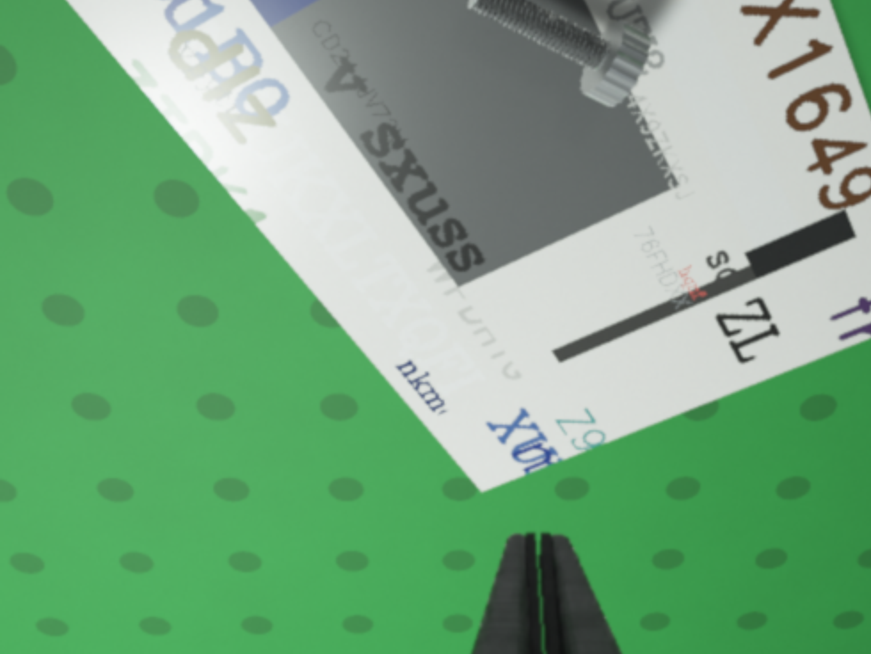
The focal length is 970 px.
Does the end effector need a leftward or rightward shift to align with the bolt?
right
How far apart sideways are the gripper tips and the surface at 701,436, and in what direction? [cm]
9.7 to the right
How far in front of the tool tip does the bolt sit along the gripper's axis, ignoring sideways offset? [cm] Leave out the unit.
22.1
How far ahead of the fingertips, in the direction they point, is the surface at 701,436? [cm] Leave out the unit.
27.5
